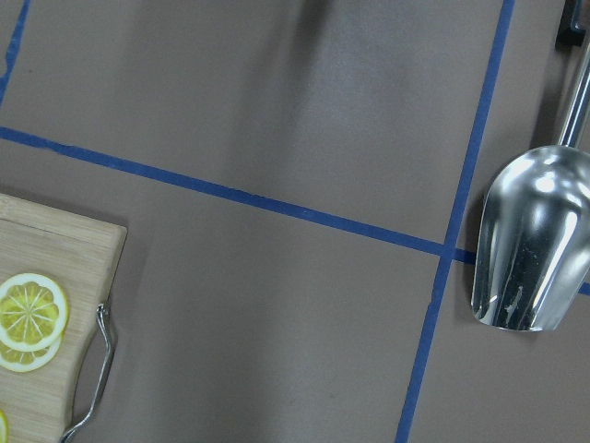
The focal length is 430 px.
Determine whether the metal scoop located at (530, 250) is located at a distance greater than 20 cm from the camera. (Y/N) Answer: Y.
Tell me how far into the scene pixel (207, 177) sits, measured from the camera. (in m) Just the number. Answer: 0.358
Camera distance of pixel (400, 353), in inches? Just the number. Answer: 13.8
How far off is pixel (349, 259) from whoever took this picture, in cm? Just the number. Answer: 35.5
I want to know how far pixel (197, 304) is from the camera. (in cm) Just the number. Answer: 35.1
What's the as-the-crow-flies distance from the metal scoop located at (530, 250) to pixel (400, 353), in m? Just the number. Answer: 0.133
